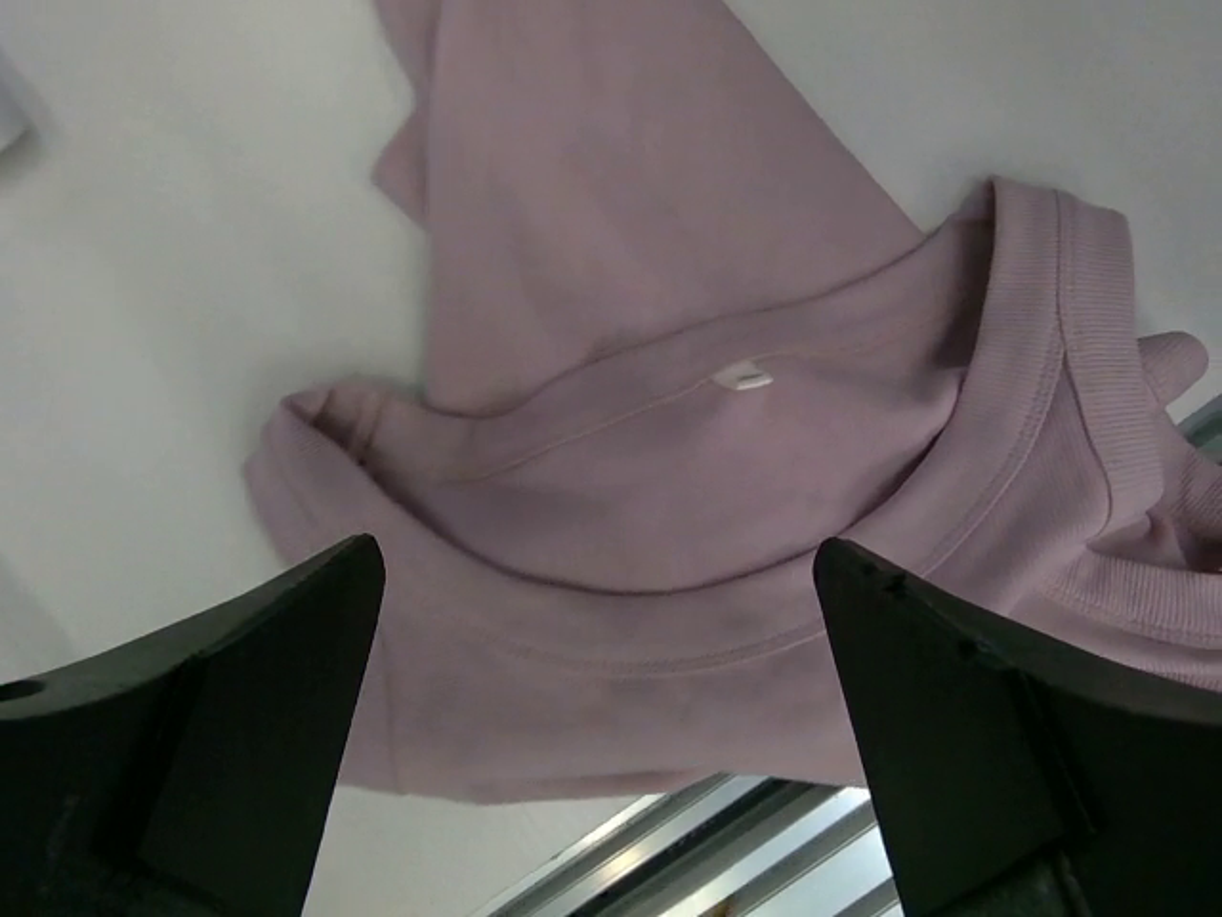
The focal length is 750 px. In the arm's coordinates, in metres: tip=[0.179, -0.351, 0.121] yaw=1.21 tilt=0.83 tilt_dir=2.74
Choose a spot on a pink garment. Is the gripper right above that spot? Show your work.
Pink garment: pixel (600, 520)
Going straight down, the gripper lands at: (595, 521)
Offset right in the image ≈ 0.002 m
Offset up in the image ≈ 0.000 m
Image right, in the arm's axes = (cos(yaw), sin(yaw)) = (cos(1.21), sin(1.21)) = (0.353, 0.936)
Image up, in the arm's axes = (-sin(yaw), cos(yaw)) = (-0.936, 0.353)
Move = offset right × image right + offset up × image up = 0.002 × (0.353, 0.936) + 0.000 × (-0.936, 0.353) = (0.001, 0.002) m
New position = tip + move = (0.179, -0.351) + (0.001, 0.002) = (0.180, -0.349) m
Distance to move = √(0.001² + 0.002²) = 0.002 m
Lined up (within 0.02 m)? 0.002 < 0.02, so yes
